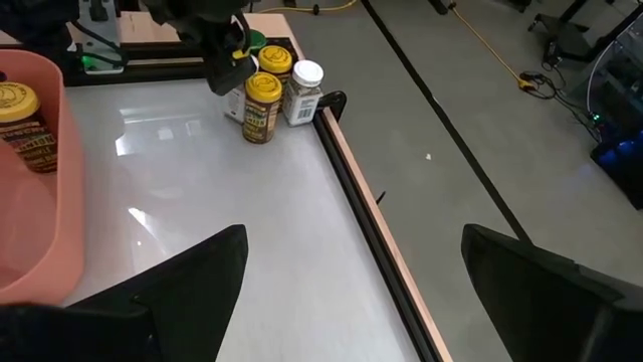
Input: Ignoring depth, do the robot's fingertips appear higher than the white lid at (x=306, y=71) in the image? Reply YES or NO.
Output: NO.
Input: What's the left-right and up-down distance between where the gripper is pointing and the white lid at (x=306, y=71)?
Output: Left 38 mm, up 39 mm.
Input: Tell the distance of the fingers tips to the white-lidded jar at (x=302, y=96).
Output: 425 mm.
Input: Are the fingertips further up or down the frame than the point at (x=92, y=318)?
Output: Up.
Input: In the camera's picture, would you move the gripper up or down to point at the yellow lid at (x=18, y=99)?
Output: Up.
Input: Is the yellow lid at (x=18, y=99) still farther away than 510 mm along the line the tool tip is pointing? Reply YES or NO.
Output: NO.
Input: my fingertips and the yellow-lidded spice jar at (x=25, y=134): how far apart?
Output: 429 mm.
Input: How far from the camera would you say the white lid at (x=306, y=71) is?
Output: 486 mm.
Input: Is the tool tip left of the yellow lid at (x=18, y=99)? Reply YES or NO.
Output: NO.
